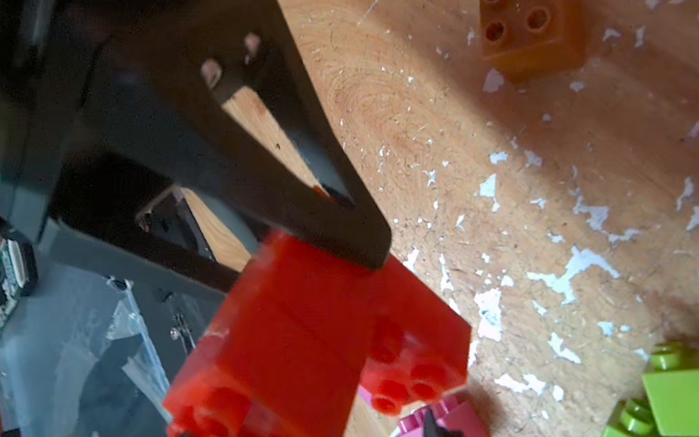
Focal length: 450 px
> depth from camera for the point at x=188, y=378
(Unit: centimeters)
9.1 cm
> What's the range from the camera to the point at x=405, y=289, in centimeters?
12.9 cm
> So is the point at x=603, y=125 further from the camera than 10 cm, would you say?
yes
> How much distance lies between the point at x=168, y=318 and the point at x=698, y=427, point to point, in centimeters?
37.0 cm
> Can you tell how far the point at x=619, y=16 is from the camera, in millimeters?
200 mm
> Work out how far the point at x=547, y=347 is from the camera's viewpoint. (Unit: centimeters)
21.4 cm
